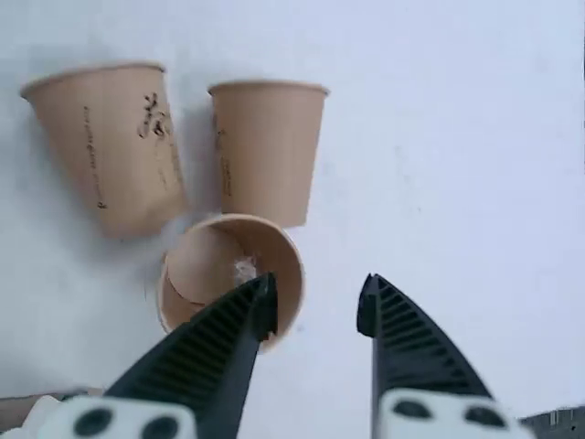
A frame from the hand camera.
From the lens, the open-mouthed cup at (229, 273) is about 0.29 metres away.
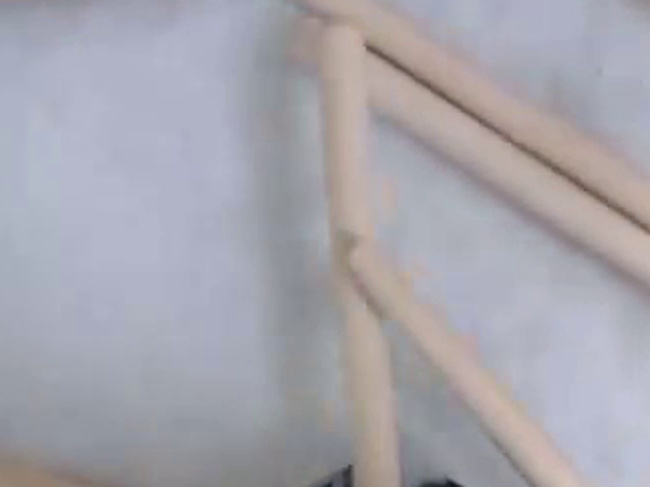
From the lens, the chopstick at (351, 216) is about 0.12 metres away.
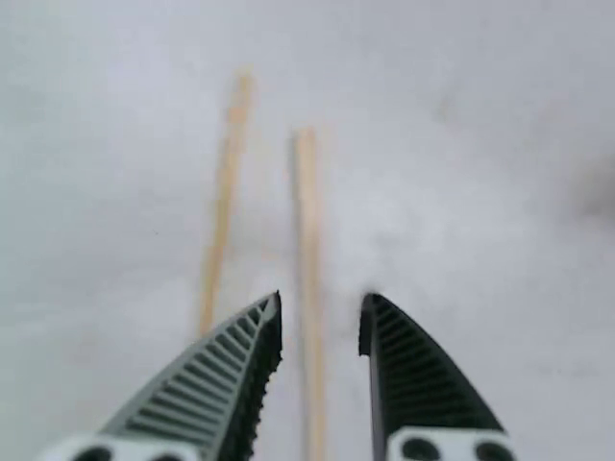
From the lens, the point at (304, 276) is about 0.15 metres away.
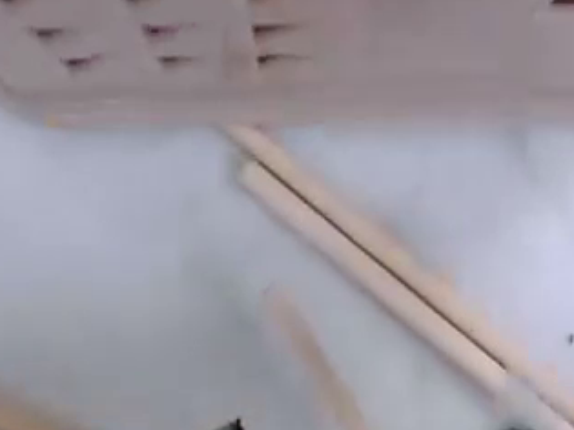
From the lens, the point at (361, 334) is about 0.18 metres away.
